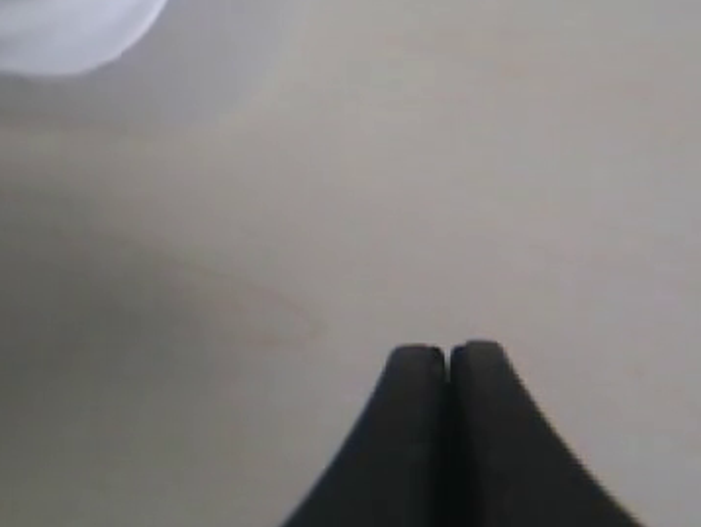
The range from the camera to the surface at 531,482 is 3 inches.
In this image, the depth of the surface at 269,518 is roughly 7 inches.
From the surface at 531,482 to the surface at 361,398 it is 3 inches.
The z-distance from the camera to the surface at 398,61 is 7 inches.
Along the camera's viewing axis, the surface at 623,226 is 6 inches out.
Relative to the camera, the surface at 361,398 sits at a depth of 7 inches.
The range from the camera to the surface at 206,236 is 7 inches.
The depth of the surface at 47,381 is 7 inches.
